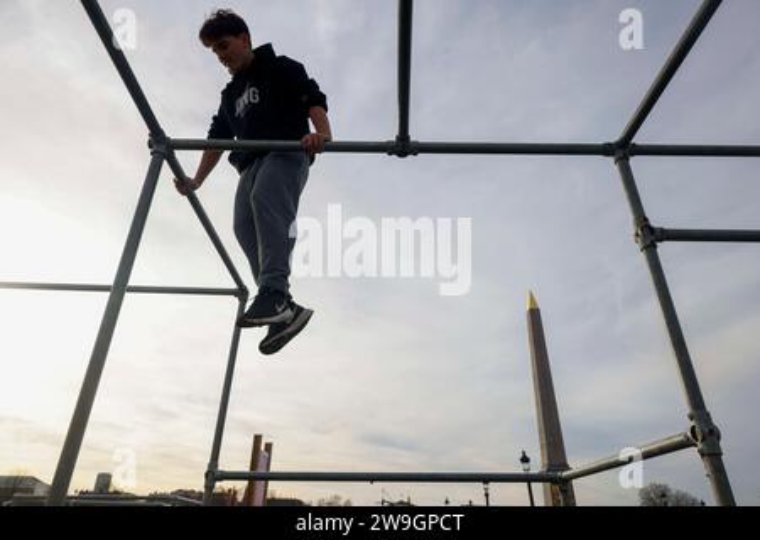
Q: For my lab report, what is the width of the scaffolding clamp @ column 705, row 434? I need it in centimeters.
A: 9.4 centimeters.
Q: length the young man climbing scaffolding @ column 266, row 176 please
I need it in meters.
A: 1.611 meters.
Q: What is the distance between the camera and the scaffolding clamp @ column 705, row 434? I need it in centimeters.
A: 207.6 centimeters.
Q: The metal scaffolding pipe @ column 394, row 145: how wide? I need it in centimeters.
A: 4.4 centimeters.
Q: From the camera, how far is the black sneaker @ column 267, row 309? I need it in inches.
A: 104.6 inches.
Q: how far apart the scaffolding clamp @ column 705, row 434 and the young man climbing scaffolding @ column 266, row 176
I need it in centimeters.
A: 202.2 centimeters.
